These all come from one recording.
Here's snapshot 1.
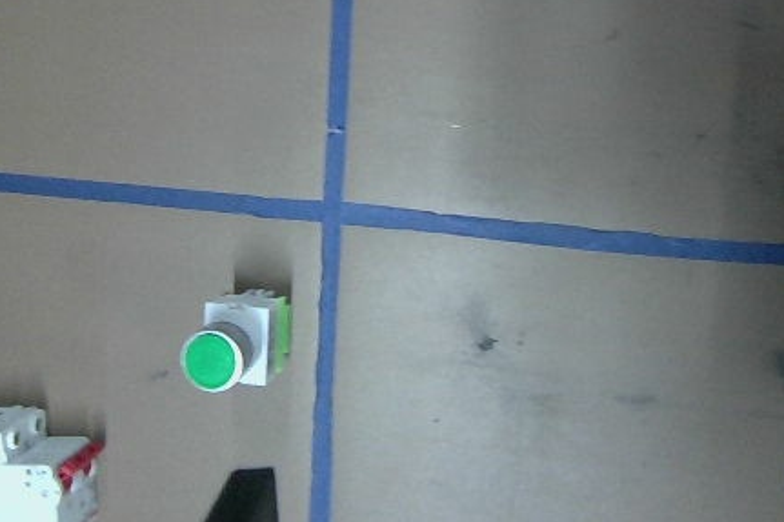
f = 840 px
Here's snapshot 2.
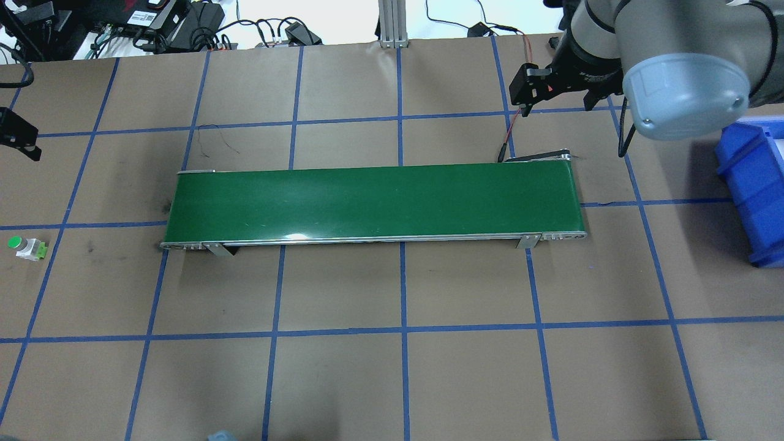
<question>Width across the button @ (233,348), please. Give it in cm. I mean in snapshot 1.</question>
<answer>Approximately 2.7 cm.</answer>
